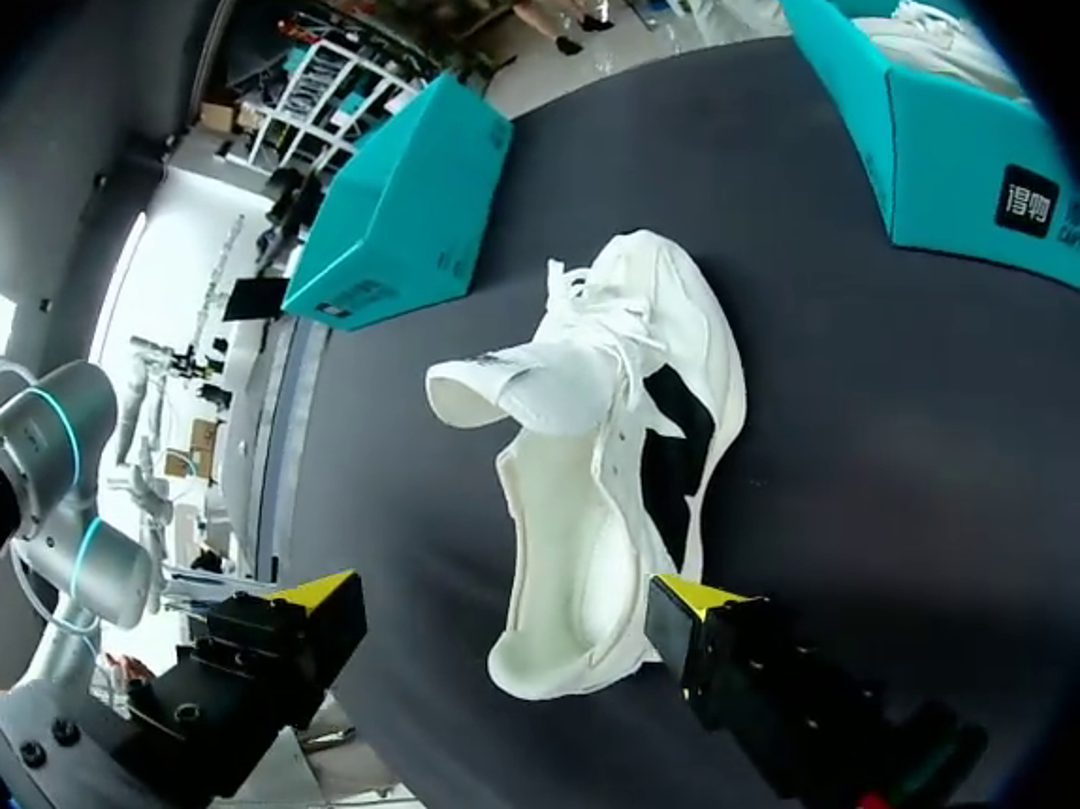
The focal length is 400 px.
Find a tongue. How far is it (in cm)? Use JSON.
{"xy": [555, 386], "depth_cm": 15.1}
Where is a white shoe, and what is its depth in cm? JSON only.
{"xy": [638, 315], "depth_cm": 19.9}
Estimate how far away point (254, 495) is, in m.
1.131
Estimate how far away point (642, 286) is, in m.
0.213
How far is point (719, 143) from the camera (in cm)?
23.9
